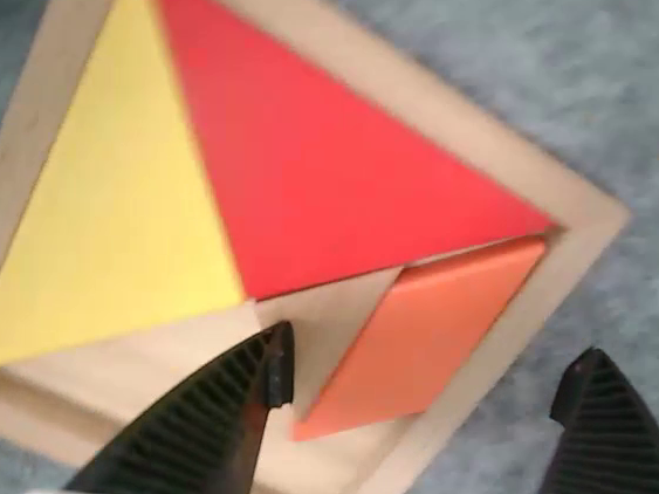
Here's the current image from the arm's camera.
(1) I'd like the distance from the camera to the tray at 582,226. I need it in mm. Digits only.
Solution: 110
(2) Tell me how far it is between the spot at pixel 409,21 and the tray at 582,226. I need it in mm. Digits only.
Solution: 55
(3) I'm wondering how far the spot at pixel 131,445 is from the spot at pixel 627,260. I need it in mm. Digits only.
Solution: 111
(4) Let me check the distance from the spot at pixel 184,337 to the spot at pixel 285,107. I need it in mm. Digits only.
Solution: 60
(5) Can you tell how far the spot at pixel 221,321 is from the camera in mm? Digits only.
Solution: 124
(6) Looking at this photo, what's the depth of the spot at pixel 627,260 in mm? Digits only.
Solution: 122
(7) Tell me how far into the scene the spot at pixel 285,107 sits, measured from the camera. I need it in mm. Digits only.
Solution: 102
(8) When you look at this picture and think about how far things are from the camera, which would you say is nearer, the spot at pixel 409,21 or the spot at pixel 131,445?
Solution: spot at pixel 131,445
